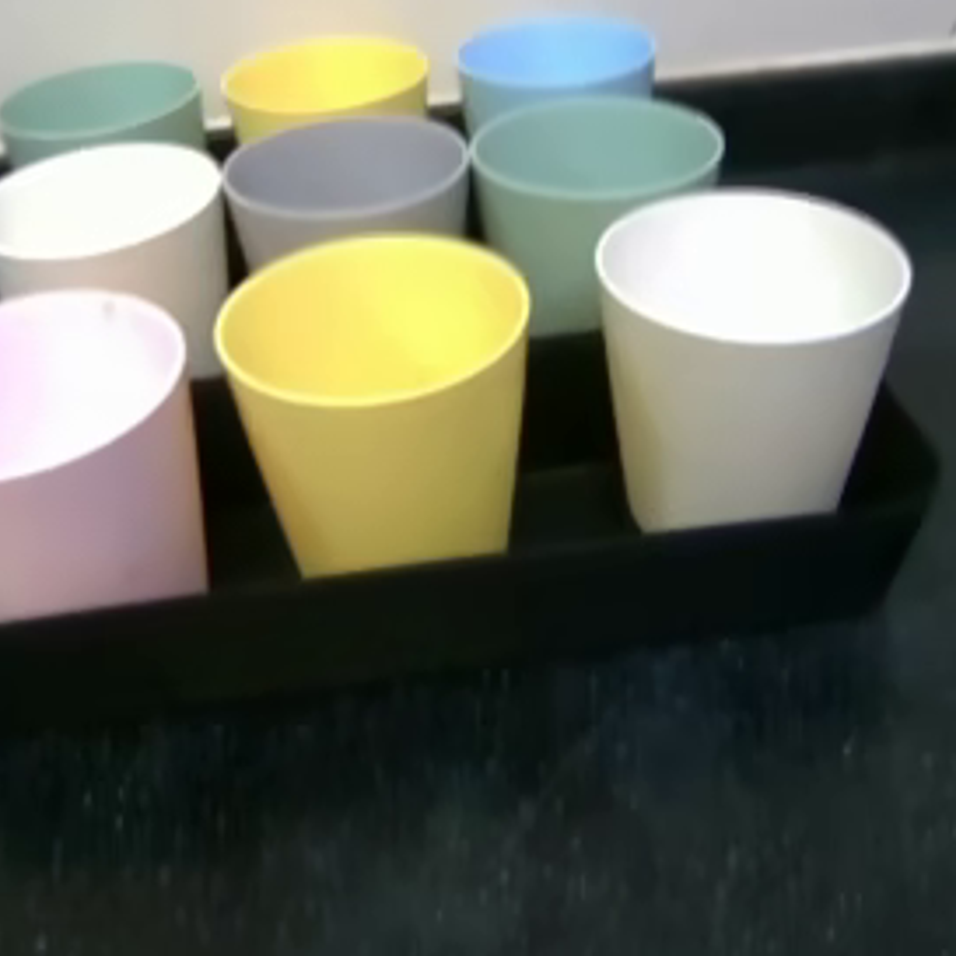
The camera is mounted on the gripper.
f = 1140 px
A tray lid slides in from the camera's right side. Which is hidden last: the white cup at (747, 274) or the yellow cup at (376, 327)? The yellow cup.
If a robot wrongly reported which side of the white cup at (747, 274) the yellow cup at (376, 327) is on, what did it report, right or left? Right.
